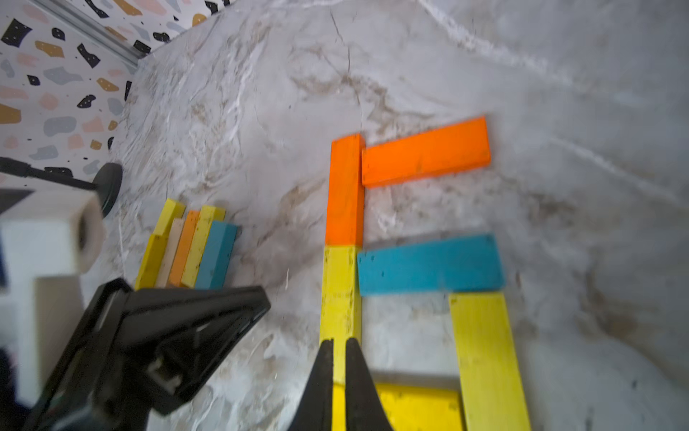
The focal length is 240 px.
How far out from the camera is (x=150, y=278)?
12.19 inches

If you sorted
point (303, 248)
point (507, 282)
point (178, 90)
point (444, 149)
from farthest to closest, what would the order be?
1. point (178, 90)
2. point (303, 248)
3. point (444, 149)
4. point (507, 282)

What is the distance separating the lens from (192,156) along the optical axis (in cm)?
36.9

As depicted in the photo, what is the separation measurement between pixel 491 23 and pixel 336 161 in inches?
6.06

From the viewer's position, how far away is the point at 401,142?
185 mm

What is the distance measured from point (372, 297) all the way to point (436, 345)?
50mm

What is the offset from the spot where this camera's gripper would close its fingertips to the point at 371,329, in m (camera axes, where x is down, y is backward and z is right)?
(0.029, -0.083, 0.023)

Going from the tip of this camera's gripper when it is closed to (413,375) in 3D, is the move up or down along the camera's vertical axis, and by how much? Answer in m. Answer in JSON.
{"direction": "down", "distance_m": 0.049}

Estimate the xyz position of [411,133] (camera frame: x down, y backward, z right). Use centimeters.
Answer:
(-6.1, -19.8, 5.8)

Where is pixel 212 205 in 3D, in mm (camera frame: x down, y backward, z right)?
(-10, -313, -165)

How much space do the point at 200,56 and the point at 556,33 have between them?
50.8cm

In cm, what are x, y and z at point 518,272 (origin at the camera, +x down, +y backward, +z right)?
(3.3, -14.3, 10.6)

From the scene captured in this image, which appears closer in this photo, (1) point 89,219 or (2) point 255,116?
(1) point 89,219

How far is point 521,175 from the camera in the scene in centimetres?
15.3

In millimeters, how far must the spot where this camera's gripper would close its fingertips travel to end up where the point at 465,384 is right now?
87

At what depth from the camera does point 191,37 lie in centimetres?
47.7

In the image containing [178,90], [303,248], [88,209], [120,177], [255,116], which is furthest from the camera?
[120,177]

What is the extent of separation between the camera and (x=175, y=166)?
38.9cm

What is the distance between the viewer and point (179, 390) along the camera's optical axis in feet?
0.497

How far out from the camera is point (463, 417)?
0.133 meters

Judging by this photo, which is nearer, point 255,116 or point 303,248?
point 303,248

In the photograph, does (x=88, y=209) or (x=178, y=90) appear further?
(x=178, y=90)

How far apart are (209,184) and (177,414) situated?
24.8cm

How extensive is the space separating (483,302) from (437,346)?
42 millimetres

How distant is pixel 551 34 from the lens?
0.163 metres

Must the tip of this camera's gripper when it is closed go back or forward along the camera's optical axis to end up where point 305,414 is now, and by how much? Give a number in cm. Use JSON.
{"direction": "back", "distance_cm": 3.4}

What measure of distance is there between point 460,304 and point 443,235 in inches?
1.73
